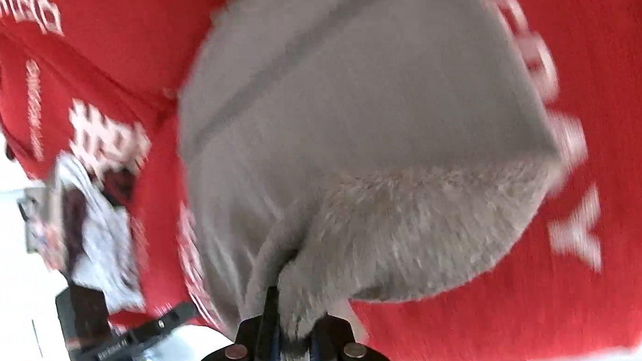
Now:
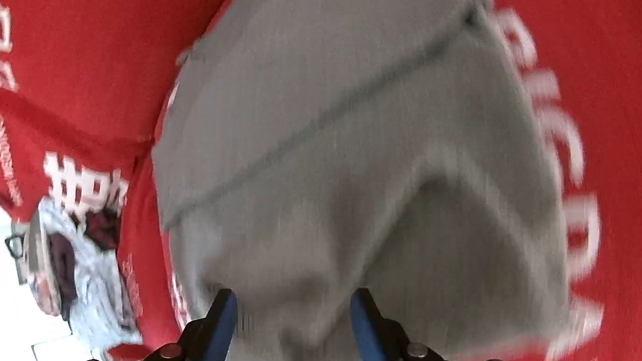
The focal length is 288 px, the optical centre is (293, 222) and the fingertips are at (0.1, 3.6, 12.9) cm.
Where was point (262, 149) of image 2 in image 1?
[281, 48]
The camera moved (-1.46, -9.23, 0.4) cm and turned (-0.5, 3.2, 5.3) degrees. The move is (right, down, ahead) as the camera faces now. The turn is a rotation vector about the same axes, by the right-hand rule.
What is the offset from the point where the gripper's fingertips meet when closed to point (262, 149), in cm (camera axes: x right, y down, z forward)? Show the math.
In image 1: (281, 48)
Lens distortion: too large to triangulate
Depth ≈ 21.3 cm
Right of the camera = (x − centre x) × depth ÷ focal length = (262 − 293) × 21.3 ÷ 288 = -2.3 cm
Down from the camera = (y − centre y) × depth ÷ focal length = (149 − 222) × 21.3 ÷ 288 = -5.4 cm
Offset = (right, down, depth) − fingertips = (-2.3, -5.4, 21.3) − (0.1, 3.6, 12.9) = (-2.4, -9.0, 8.4) cm
Between the fingers? no
